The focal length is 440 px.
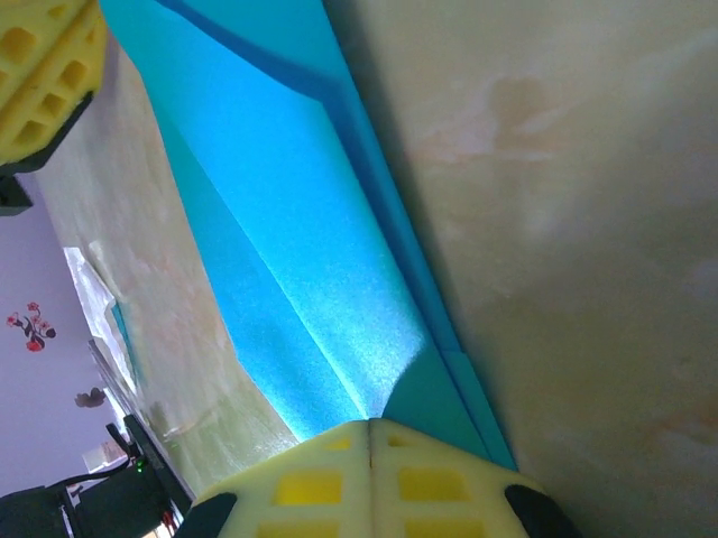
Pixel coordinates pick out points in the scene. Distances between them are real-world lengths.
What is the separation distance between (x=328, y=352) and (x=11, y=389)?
68.2cm

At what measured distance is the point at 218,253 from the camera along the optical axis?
0.407 feet

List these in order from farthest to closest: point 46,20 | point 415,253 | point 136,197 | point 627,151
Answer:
point 136,197 → point 46,20 → point 415,253 → point 627,151

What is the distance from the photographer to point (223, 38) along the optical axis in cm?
8.1

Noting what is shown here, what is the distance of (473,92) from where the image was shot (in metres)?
0.054

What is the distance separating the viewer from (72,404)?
63.1 centimetres

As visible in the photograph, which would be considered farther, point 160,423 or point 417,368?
point 160,423

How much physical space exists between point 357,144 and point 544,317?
38 millimetres

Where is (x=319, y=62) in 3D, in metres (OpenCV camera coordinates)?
(-0.007, -0.033, 0.068)

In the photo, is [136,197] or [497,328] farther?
[136,197]

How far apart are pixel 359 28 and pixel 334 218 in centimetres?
3.0

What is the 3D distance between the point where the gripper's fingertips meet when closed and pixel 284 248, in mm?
45

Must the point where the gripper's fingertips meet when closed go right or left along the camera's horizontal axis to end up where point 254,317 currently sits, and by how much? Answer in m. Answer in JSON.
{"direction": "left", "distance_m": 0.032}

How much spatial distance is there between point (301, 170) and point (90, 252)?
32.8 cm

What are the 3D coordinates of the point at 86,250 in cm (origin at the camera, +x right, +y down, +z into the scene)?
(-22.4, -1.6, 35.2)

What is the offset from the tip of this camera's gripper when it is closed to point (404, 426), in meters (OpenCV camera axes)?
(0.006, -0.006, -0.008)

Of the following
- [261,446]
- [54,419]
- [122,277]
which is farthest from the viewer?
[54,419]

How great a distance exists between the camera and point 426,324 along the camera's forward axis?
0.234 feet

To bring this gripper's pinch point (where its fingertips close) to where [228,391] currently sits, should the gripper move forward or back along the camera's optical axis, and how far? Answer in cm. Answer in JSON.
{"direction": "forward", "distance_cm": 7.9}

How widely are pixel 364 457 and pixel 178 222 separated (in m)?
0.114

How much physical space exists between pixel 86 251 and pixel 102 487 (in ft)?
0.693

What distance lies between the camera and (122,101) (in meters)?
0.161

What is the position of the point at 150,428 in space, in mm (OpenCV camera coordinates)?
(-194, 146, 397)

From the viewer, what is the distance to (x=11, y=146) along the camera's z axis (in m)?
0.135

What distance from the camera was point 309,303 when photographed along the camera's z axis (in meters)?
0.095

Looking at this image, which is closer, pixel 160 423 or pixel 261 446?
pixel 261 446

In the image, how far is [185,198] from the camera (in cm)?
12.8
